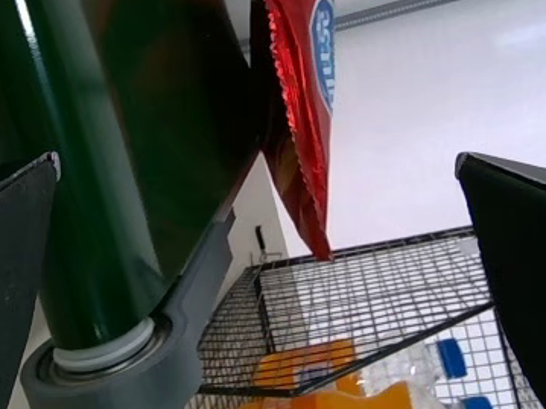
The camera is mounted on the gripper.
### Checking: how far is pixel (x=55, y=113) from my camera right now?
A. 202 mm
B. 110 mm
B. 110 mm

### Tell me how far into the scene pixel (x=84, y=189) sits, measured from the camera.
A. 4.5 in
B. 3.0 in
A. 4.5 in

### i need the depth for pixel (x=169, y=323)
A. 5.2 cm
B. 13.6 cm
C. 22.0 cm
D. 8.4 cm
B. 13.6 cm

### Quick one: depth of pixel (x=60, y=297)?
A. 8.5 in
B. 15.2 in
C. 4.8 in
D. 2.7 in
C. 4.8 in

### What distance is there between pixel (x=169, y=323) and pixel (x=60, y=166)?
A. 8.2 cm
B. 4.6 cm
B. 4.6 cm

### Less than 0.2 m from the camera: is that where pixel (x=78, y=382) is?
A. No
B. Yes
B. Yes

